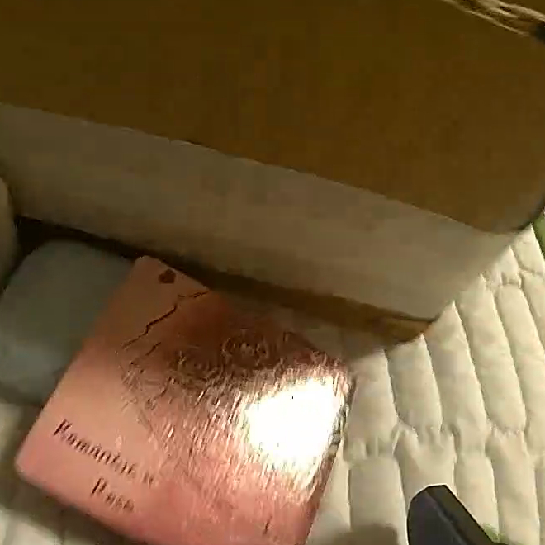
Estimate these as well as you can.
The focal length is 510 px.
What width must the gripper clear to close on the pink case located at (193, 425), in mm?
The pink case located at (193, 425): about 68 mm.
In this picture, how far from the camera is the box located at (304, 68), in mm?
Maybe 78 mm.
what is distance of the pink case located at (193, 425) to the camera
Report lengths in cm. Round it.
Maybe 12 cm.
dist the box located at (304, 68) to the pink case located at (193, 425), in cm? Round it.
~8 cm
